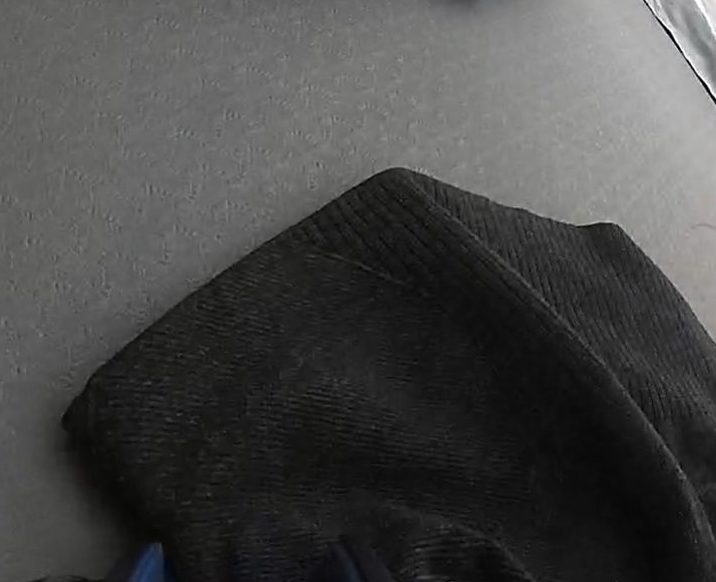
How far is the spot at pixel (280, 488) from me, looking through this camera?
6.1 inches
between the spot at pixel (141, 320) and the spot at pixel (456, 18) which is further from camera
The spot at pixel (456, 18)
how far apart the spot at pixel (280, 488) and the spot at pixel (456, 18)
9.8 inches
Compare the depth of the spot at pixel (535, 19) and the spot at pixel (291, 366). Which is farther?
The spot at pixel (535, 19)
